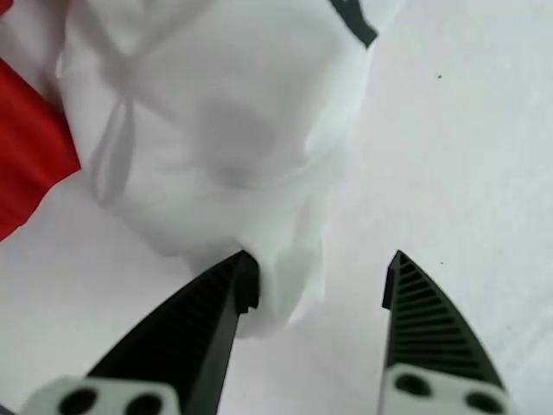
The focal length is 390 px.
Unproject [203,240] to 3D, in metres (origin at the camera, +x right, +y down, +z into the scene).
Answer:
(-0.026, 0.012, 0.140)

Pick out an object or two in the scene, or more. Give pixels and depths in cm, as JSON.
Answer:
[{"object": "red cloth", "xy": [26, 147], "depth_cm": 14.0}, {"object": "bunched white shirt", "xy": [216, 113], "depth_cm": 10.4}]

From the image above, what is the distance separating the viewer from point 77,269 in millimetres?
170

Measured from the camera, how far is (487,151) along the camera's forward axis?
0.146 m

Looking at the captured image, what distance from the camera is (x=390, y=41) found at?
137 mm

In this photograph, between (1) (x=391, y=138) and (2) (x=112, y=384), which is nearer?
(2) (x=112, y=384)

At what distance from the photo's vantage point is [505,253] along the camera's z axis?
0.156 metres

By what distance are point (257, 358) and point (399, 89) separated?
0.421 feet

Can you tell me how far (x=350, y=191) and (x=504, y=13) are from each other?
0.080 meters

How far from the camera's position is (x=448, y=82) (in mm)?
140

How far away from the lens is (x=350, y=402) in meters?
0.181

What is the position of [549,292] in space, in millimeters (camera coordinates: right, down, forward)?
(111, 35, 160)

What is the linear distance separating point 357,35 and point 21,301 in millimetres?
180

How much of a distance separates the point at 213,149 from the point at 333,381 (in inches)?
4.96

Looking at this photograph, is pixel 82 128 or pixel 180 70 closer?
pixel 180 70

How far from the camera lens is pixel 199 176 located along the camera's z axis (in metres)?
0.121

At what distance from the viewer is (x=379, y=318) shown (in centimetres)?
16.8

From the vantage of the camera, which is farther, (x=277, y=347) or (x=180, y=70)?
(x=277, y=347)
